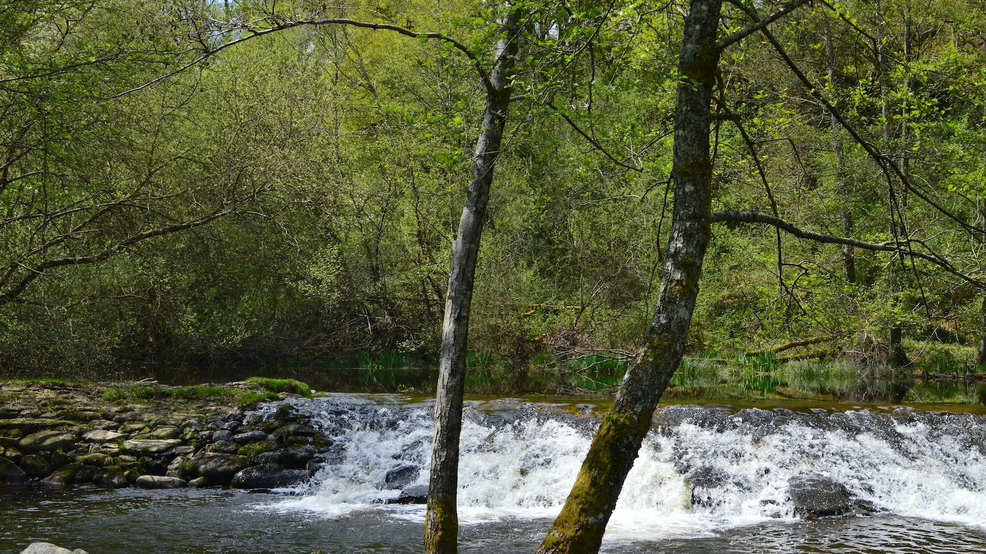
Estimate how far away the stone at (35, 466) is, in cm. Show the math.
Edges: (20, 466), (51, 466)
Real span ≈ 39.1 cm
Span in the image = 51 − 20 = 31 px
Focal length ≈ 800 px
Depth = focal length × real span / span in the image = 800 × 39.1 / 31 = 1009.0 cm
